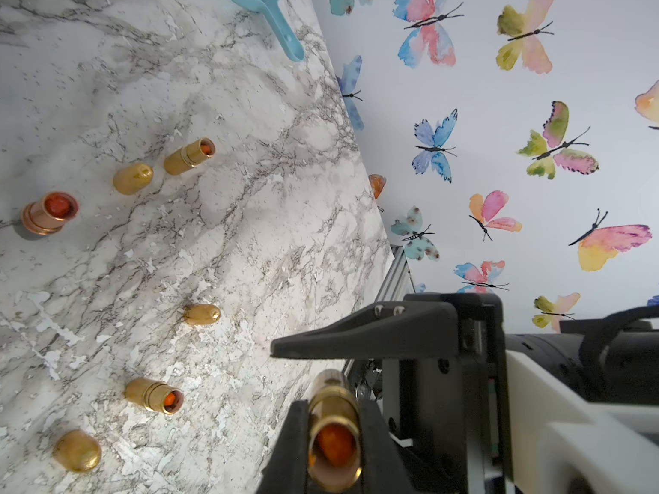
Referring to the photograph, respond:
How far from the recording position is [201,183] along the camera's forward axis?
1.008 ft

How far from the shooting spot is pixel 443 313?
12.9cm

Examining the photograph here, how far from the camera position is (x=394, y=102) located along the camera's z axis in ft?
2.083

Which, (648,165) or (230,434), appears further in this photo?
(648,165)

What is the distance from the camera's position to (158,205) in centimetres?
26.7

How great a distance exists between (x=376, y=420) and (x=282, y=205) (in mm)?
354

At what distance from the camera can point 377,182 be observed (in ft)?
2.416

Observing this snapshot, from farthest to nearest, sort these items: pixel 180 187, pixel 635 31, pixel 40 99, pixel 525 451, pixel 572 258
pixel 572 258 > pixel 635 31 > pixel 180 187 > pixel 40 99 > pixel 525 451

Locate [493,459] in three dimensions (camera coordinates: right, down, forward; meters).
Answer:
(0.065, 0.078, 0.113)

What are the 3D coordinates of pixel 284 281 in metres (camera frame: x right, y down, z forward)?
(-0.062, 0.045, 0.395)

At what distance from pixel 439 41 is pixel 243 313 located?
579 millimetres

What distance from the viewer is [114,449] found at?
0.219m

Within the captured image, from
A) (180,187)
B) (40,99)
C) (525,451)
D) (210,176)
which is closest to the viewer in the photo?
(525,451)

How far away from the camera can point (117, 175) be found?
0.236m

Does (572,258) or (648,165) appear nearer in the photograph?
(648,165)

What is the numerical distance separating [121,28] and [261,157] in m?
0.176

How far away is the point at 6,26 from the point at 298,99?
335 mm

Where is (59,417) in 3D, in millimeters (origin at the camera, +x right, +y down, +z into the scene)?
(-186, 109, 196)

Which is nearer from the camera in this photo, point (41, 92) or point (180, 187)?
point (41, 92)

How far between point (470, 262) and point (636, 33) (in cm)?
46.1

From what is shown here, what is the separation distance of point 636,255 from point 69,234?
882 mm

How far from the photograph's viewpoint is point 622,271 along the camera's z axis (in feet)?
1.963

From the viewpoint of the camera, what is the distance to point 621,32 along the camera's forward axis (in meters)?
0.451
